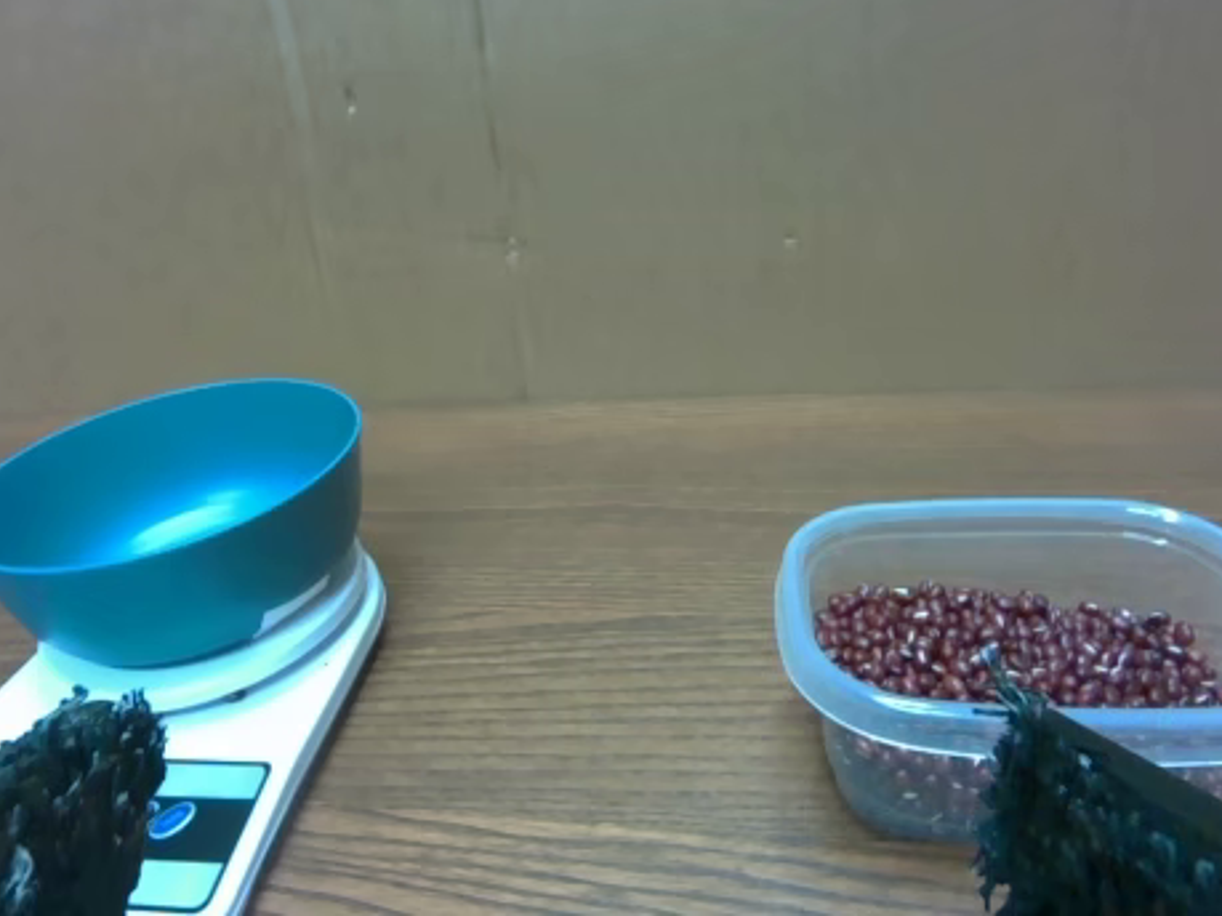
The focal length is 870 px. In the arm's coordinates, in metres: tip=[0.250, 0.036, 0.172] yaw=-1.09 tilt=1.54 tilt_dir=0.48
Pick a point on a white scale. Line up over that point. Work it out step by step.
White scale: pixel (251, 704)
Where the gripper would land: below the picture
Offset right in the picture ~ -0.148 m
Offset up in the picture ~ 0.189 m
Picture right, in the arm's axes = (cos(yaw), sin(yaw)) = (cos(-1.09), sin(-1.09)) = (0.462, -0.887)
Picture up, in the arm's axes = (-sin(yaw), cos(yaw)) = (0.887, 0.462)
Move = offset right * picture right + offset up * picture up = -0.148 * (0.462, -0.887) + 0.189 * (0.887, 0.462) = (0.099, 0.219) m
Target = tip + move = (0.250, 0.036) + (0.099, 0.219) = (0.349, 0.255) m
Distance to move = sqrt(0.099**2 + 0.219**2) = 0.240 m
Already lined up (within 0.02 m)? 0.240 >= 0.02, so no
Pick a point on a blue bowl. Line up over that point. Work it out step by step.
Blue bowl: pixel (208, 461)
Where the gripper would land: below the picture
Offset right in the picture ~ -0.206 m
Offset up in the picture ~ 0.322 m
Picture right, in the arm's axes = (cos(yaw), sin(yaw)) = (cos(-1.09), sin(-1.09)) = (0.462, -0.887)
Picture up, in the arm's axes = (-sin(yaw), cos(yaw)) = (0.887, 0.462)
Move = offset right * picture right + offset up * picture up = -0.206 * (0.462, -0.887) + 0.322 * (0.887, 0.462) = (0.190, 0.331) m
Target = tip + move = (0.250, 0.036) + (0.190, 0.331) = (0.440, 0.367) m
Distance to move = sqrt(0.190**2 + 0.331**2) = 0.382 m
Already lined up (within 0.02 m)? 0.382 >= 0.02, so no
